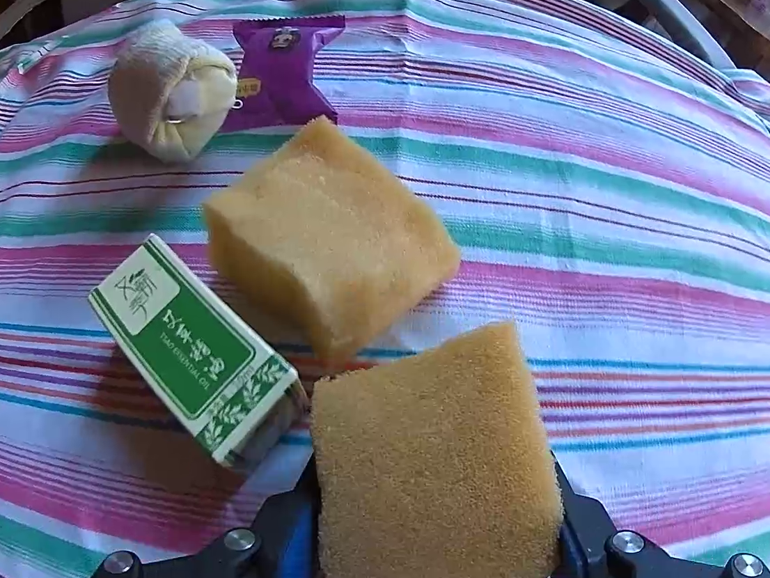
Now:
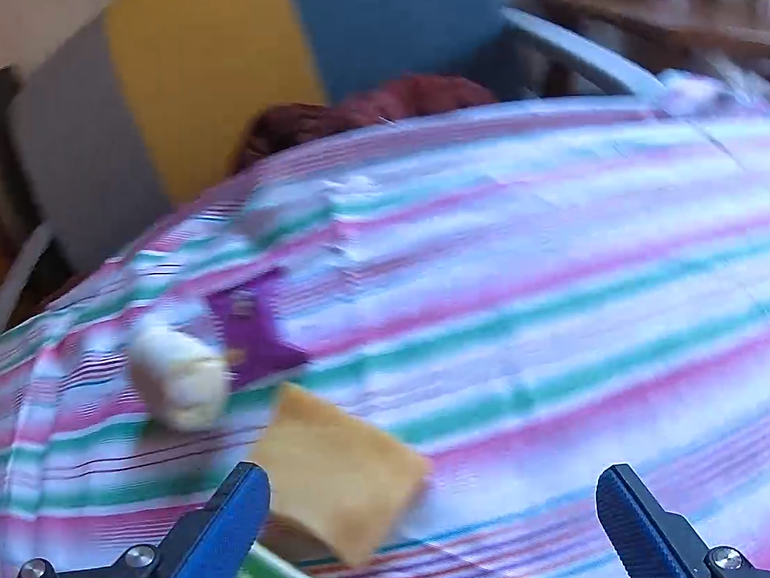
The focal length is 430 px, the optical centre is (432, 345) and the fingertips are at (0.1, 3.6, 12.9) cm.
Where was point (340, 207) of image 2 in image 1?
[410, 5]
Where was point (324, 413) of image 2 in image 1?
[355, 156]
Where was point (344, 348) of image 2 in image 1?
[381, 124]
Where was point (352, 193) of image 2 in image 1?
out of view
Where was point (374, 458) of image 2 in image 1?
[402, 227]
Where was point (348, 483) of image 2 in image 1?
[364, 245]
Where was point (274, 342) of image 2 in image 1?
[304, 86]
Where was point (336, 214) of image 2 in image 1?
[404, 9]
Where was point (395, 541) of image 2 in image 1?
[394, 347]
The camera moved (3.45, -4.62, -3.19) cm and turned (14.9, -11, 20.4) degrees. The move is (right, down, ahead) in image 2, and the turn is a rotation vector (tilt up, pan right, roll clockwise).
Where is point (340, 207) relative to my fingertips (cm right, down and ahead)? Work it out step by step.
Match in image 1: (410, 5)
Lens distortion: too large to triangulate
Depth by eye ≈ 29.6 cm
Right of the camera ≈ -6.7 cm
Down from the camera ≈ -10.0 cm
Offset = (right, down, depth) − fingertips = (-6.7, -10.0, 29.6) − (0.1, 3.6, 12.9) = (-6.8, -13.6, 16.7) cm
Between the fingers? no
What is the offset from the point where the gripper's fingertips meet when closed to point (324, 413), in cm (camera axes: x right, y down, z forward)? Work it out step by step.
Match in image 1: (355, 156)
Lens distortion: too large to triangulate
Depth by eye ≈ 17.6 cm
Right of the camera ≈ -4.6 cm
Down from the camera ≈ 2.9 cm
Offset = (right, down, depth) − fingertips = (-4.6, 2.9, 17.6) − (0.1, 3.6, 12.9) = (-4.7, -0.7, 4.7) cm
Between the fingers? no
